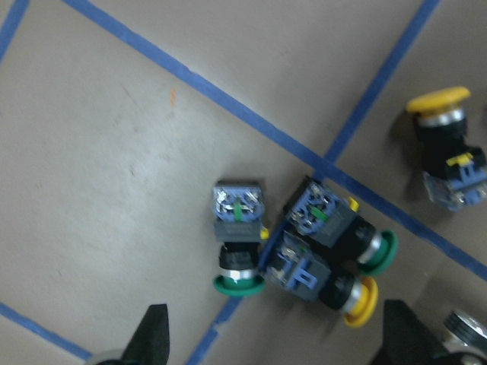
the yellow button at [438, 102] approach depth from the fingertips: 7.9 centimeters
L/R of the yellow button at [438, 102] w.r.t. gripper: Right
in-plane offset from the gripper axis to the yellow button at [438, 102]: Right 11.1 centimeters / up 10.2 centimeters
